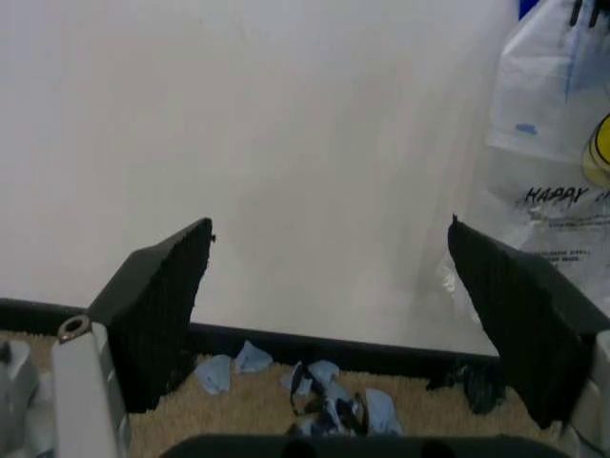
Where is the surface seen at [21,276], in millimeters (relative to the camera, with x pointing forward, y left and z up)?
(445, 411, -48)

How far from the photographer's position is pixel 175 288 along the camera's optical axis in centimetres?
10.0

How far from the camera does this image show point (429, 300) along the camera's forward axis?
469 mm

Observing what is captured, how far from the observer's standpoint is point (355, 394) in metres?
0.491

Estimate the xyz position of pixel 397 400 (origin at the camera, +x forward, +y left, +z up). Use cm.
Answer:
(50.8, -15.8, -20.8)

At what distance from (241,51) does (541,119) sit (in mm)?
309

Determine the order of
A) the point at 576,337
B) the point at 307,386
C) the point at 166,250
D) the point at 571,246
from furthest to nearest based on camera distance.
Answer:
the point at 307,386
the point at 571,246
the point at 166,250
the point at 576,337

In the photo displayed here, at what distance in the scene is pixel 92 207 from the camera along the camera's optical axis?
1.308ft

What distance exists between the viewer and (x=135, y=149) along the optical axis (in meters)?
0.366

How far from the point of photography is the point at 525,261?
88 mm

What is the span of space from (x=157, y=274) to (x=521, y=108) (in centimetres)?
35.3

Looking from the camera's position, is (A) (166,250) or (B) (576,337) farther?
(A) (166,250)

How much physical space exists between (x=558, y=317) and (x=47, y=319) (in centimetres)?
61.7

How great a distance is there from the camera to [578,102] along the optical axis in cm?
29.5

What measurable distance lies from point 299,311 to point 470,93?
316 millimetres

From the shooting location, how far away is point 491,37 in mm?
320

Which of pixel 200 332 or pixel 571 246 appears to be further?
pixel 200 332

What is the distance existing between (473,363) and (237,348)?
0.398 metres

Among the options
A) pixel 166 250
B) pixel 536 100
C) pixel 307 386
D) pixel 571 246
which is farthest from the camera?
pixel 307 386

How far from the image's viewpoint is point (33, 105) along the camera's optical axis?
341mm

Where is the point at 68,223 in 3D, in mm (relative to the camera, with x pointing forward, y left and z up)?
(408, 315, 9)

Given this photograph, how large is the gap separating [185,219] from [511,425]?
0.576 m

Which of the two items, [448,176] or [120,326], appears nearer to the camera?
[120,326]
